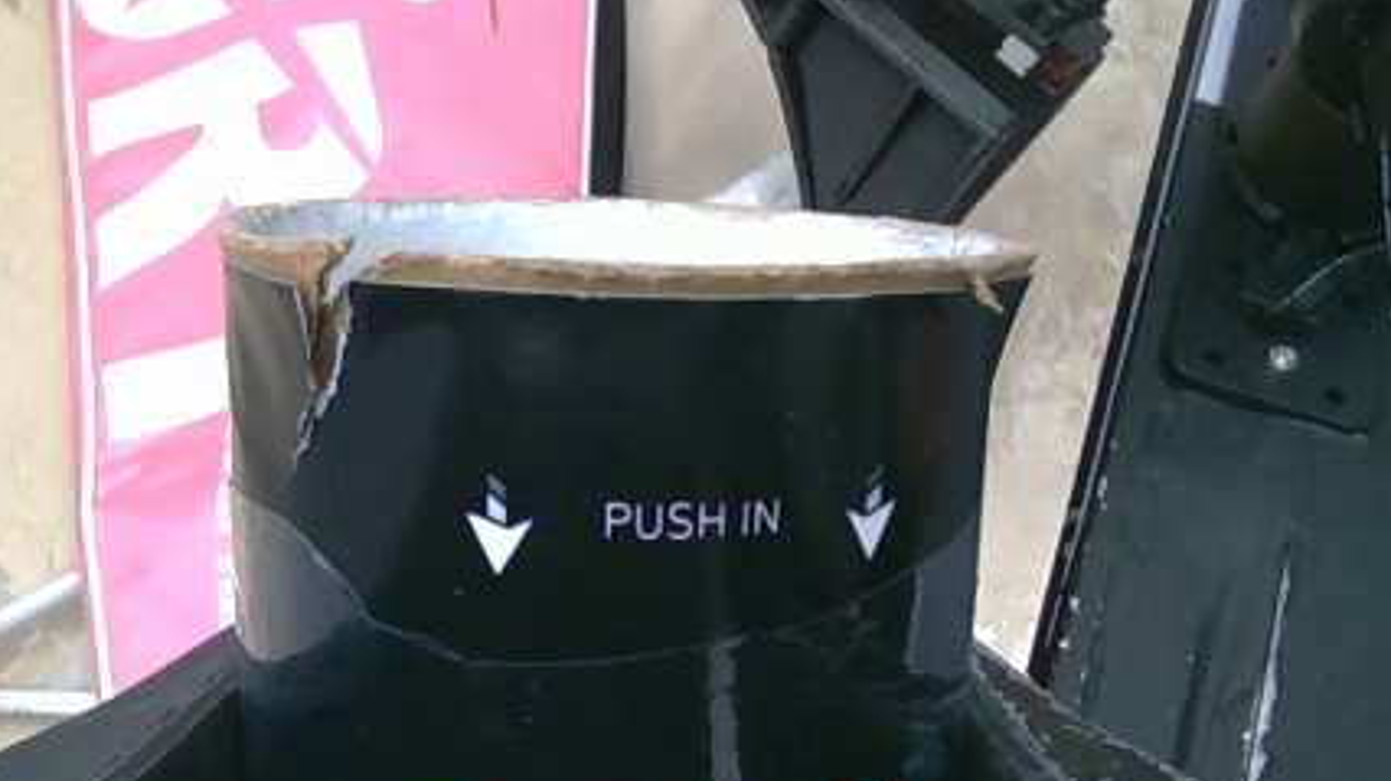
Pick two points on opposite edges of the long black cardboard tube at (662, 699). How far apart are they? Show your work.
True size: about 5.6 cm
Endpoints: (246, 699), (961, 699)
Size in the image = 961 - 246 = 715 px
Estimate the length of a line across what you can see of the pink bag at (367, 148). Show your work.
True size: about 18.9 cm
Endpoints: (67, 164), (615, 135)
Size in the image = sqrt((615 - 67)^2 + (164 - 135)^2) = 549 px
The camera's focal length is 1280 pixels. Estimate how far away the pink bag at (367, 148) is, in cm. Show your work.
Depth = focal length * true size / size in the image = 1280 * 18.9 / 549 = 44.1 cm
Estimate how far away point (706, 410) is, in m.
0.078
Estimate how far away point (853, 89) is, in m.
0.329
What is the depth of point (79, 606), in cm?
38.6
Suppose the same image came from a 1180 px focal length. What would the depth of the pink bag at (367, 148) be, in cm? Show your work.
Depth = focal length * true size / size in the image = 1180 * 18.9 / 549 = 40.6 cm
